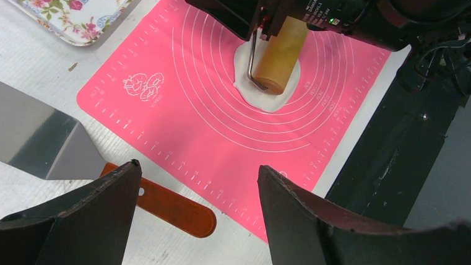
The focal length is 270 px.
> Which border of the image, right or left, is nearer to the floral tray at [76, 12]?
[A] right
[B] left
B
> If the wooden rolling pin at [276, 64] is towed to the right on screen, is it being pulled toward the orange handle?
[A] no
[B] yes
A
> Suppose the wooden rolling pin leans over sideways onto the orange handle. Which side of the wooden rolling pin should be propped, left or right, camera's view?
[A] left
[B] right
A
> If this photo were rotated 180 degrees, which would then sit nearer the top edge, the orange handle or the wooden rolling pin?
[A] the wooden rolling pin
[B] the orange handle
B
